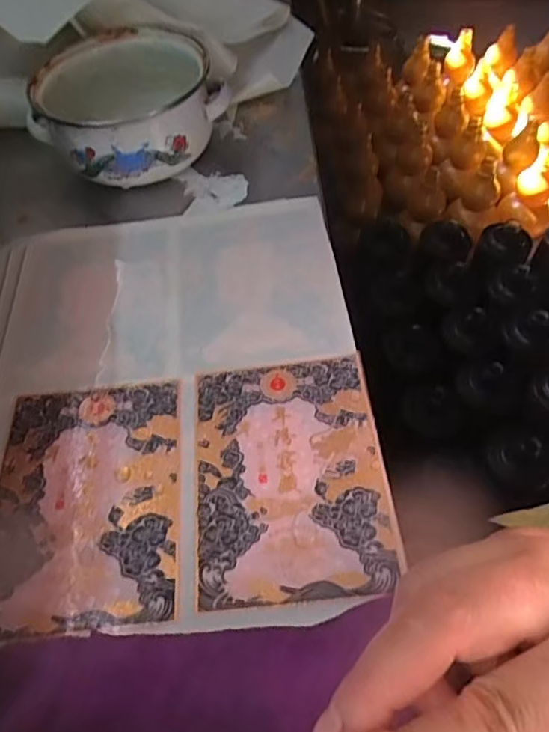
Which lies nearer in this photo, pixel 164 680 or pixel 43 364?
pixel 164 680

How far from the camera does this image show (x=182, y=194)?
0.449m

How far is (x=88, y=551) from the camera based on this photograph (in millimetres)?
275

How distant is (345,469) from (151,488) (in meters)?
0.101

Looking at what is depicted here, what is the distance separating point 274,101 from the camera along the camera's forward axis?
49.2 cm

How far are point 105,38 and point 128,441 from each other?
361mm

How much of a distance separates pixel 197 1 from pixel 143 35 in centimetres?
8.9

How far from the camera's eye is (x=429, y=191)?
100.0cm

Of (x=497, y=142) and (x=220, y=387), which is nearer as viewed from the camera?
(x=220, y=387)

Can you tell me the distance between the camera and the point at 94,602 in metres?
0.260

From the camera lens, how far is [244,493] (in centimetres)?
28.9

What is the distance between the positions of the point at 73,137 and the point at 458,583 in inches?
15.44

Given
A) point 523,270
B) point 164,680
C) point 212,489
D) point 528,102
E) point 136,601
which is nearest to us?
point 164,680

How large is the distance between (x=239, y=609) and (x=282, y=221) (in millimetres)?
266

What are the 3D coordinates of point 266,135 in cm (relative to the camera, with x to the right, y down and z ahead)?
(-0.7, -19.2, 47.2)

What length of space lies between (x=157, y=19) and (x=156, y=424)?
34.1cm

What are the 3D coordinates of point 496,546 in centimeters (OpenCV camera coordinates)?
(7.3, 6.0, 18.7)

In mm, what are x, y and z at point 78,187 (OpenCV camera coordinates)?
(-157, -143, 453)

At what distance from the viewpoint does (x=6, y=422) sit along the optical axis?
324mm

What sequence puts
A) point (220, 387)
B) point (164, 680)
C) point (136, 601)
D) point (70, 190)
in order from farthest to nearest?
point (70, 190)
point (220, 387)
point (136, 601)
point (164, 680)

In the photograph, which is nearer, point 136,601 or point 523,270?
point 136,601

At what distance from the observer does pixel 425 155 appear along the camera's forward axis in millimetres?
1091

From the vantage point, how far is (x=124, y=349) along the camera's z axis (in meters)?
0.353
